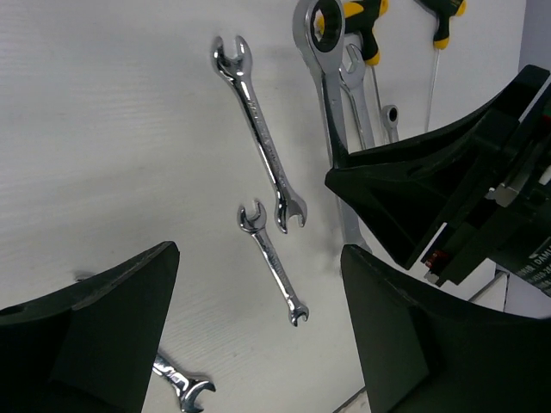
> Would a line sliding down from the top of the photo reach the silver ratcheting wrench at x=188, y=387 before the open-end wrench at x=234, y=70?
No
> To bring the open-end wrench at x=234, y=70 horizontally closer to the larger wrench at x=322, y=55, is moving it rightward in the image the wrong way?
No
> To tow the open-end wrench at x=234, y=70 over to the larger wrench at x=322, y=55, which way should the robot drag it, left or right?
Right
> Suppose a hand presses on the camera-view left side of the silver ratcheting wrench at x=188, y=387 and shoves it sideways; will the silver ratcheting wrench at x=188, y=387 go away from the gripper or toward the gripper?
Toward the gripper
> If the camera turned away from the silver ratcheting wrench at x=188, y=387 by mistake, from which edge of the view would the silver ratcheting wrench at x=188, y=387 leave, left or right?
Left
> Which is nearer to bumping into the top border of the picture: the silver ratcheting wrench at x=188, y=387 or the open-end wrench at x=234, y=70?
The open-end wrench
